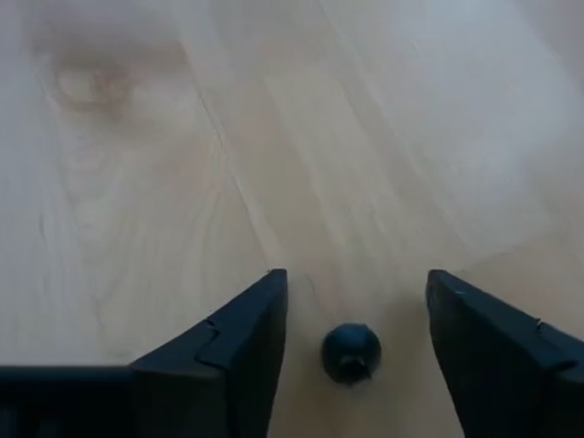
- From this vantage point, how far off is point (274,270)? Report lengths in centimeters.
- ~10.8 cm.
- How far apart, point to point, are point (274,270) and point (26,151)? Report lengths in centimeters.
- ~9.1 cm.
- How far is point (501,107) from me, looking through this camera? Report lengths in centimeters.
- ~13.3 cm.
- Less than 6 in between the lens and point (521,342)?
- Yes.
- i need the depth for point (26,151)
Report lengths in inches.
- ~5.1 in.
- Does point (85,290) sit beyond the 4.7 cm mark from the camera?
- Yes.
